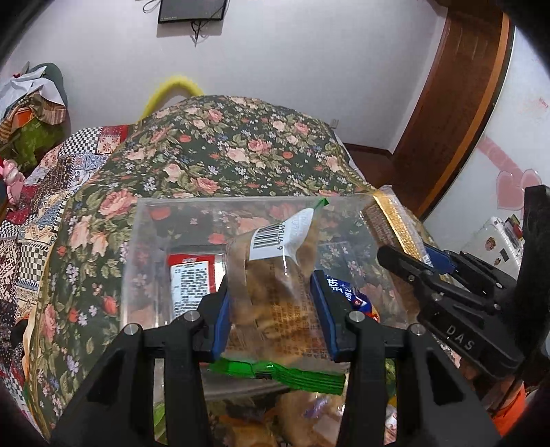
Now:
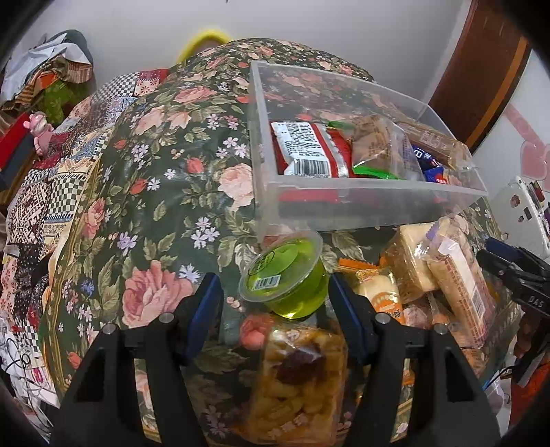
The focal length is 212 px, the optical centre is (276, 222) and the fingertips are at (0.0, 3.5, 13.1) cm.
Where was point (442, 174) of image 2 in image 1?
[371, 311]
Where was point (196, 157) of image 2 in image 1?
[111, 296]
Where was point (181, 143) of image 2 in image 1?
[99, 277]
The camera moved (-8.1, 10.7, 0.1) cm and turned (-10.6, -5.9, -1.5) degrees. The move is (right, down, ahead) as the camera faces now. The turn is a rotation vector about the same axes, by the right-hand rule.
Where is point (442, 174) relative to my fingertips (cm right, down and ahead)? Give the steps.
In image 1: (371, 311)
Lens distortion: too large to triangulate
Depth by eye: about 16.6 cm
Right of the camera: about 17.4 cm
Down from the camera: about -5.0 cm
Offset = (right, down, depth) - fingertips = (17.4, -5.0, 16.6) - (0.0, 3.5, 13.1) = (17.4, -8.5, 3.5) cm
Would closing now pinch that exact spot? no
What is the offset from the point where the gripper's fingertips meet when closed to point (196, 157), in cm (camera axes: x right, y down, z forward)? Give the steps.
In image 1: (111, 296)
Lens distortion: too large to triangulate
Depth by eye: about 19.4 cm
Right of the camera: about -7.9 cm
Down from the camera: about -6.4 cm
Offset = (right, down, depth) - fingertips = (-7.9, -6.4, 19.4) - (0.0, 3.5, 13.1) = (-7.9, -9.9, 6.3) cm
Would closing now pinch that exact spot? no
